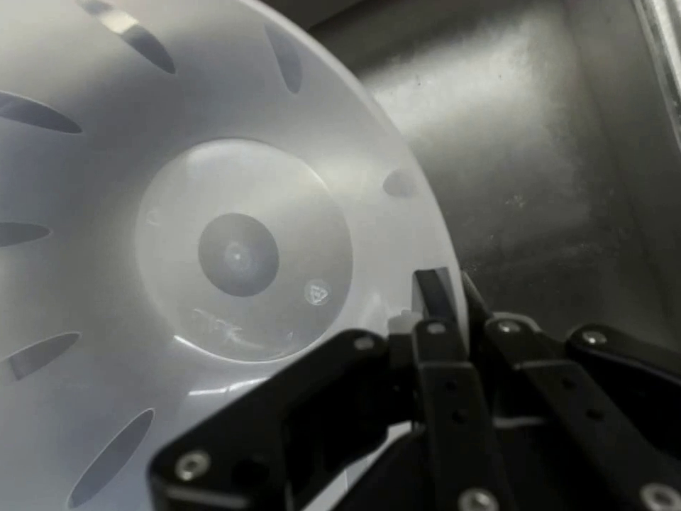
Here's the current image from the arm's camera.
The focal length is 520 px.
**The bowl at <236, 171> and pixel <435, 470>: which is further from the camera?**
The bowl at <236, 171>.

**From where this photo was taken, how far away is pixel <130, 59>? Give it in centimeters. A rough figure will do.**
About 17 centimeters.

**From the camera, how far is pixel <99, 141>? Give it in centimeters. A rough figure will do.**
About 19 centimeters.

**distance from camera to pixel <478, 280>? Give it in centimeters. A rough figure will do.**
About 33 centimeters.

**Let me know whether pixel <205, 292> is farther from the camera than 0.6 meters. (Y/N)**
N.

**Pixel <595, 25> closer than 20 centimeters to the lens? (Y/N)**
N.

